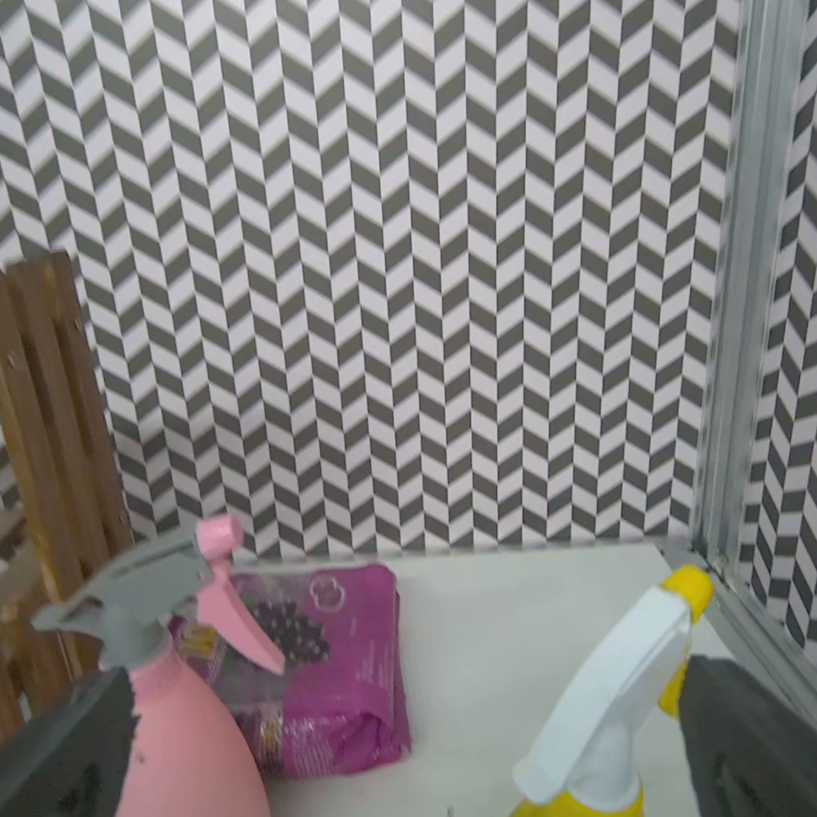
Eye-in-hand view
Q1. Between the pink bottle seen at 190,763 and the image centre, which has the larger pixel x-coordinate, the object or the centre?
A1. The centre.

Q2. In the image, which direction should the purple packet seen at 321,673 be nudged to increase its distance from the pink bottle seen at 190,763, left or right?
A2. Right.

